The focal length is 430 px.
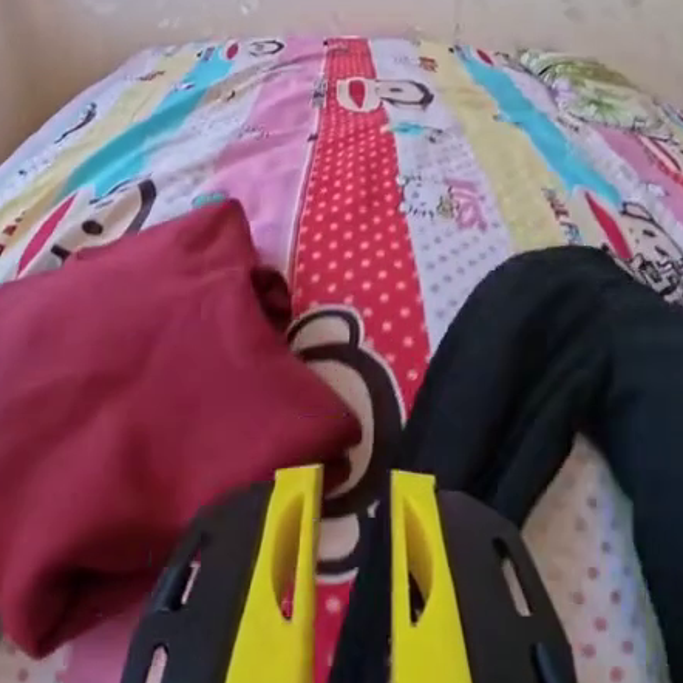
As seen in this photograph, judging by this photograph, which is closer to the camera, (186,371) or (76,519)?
(76,519)

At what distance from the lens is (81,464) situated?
0.608 ft

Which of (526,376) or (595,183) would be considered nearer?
(526,376)

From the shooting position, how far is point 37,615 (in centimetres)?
14.2

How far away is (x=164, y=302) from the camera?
0.286 metres

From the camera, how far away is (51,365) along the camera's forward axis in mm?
245

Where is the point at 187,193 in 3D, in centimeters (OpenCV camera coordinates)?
(-17.2, -17.6, 48.4)

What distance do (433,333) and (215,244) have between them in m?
0.177

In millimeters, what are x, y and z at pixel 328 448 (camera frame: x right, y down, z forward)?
(-7, 57, 228)

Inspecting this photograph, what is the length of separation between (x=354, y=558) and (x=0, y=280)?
0.459 metres

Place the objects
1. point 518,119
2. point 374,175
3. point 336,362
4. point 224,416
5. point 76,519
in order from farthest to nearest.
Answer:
point 518,119
point 374,175
point 336,362
point 224,416
point 76,519

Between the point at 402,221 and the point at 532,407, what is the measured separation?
257mm

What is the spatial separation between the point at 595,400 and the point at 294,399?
0.193m

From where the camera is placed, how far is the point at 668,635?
0.522 feet

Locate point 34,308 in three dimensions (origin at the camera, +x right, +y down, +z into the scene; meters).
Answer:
(-0.231, -0.041, 0.293)

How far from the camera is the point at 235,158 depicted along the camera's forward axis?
560 mm

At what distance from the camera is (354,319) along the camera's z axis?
344mm

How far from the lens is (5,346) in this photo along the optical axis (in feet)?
0.857

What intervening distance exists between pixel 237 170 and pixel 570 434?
1.562 feet

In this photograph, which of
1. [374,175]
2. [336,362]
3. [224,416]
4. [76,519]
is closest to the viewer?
[76,519]

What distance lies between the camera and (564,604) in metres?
0.188

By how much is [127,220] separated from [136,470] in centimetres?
35.0
